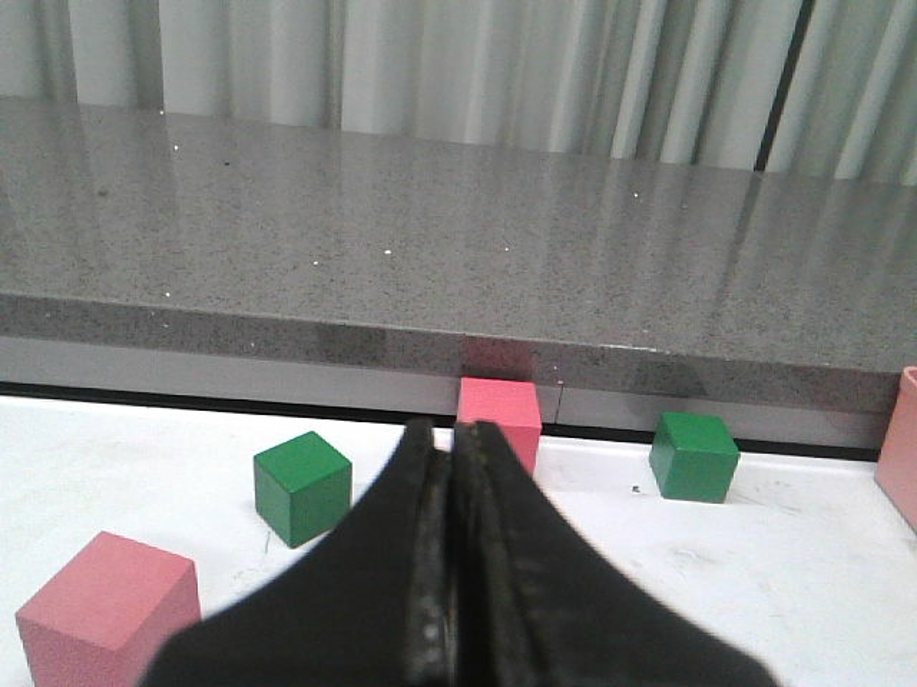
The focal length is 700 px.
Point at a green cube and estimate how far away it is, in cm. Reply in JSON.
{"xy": [304, 478], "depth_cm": 45.8}
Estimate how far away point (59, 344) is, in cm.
57.0
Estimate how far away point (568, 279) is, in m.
0.669
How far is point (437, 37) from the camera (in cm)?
109.7
